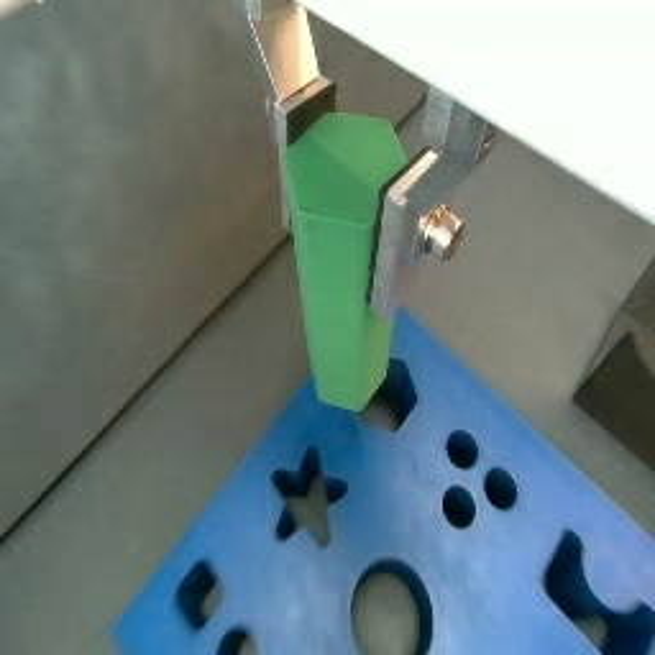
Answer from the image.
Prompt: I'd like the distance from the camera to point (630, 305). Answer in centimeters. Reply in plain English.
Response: From the viewpoint of this photo, point (630, 305) is 31.6 cm away.

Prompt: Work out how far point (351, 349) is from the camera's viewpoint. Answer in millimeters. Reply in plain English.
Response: Point (351, 349) appears at a camera distance of 165 mm.

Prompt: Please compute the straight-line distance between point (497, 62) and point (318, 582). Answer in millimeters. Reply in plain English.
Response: The real-world distance between point (497, 62) and point (318, 582) is approximately 207 mm.

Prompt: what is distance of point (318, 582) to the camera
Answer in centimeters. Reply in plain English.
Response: Point (318, 582) appears at a camera distance of 22.0 cm.

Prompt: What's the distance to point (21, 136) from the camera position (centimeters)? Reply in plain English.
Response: From the viewpoint of this photo, point (21, 136) is 27.4 cm away.

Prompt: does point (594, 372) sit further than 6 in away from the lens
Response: yes

